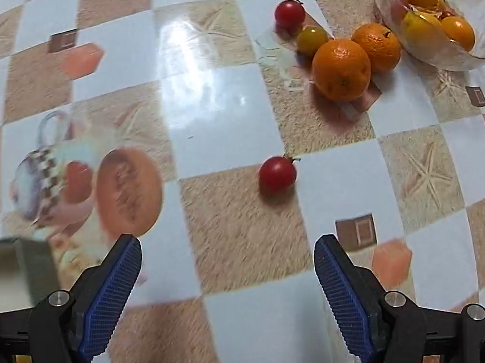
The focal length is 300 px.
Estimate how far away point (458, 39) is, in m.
0.18
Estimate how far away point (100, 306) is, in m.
0.07
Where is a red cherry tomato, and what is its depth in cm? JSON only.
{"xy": [277, 171], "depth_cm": 15.4}
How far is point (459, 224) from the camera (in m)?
0.16
